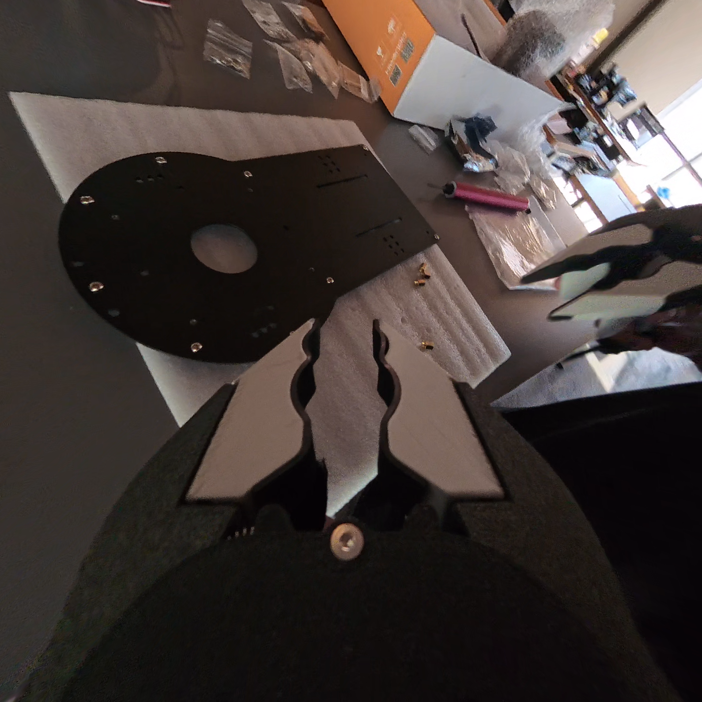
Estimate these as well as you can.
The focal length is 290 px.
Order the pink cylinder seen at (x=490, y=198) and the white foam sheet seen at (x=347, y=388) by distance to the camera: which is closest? white foam sheet
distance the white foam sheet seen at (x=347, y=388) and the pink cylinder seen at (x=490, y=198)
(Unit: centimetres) 34.7
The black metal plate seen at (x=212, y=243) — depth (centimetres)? 19.6
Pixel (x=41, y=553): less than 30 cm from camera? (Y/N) Y
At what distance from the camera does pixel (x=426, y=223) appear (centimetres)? 30.4
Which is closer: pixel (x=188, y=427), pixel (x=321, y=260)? pixel (x=188, y=427)
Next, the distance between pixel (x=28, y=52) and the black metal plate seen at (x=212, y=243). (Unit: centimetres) 17.8
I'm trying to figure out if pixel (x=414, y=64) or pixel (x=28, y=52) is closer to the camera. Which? pixel (x=28, y=52)
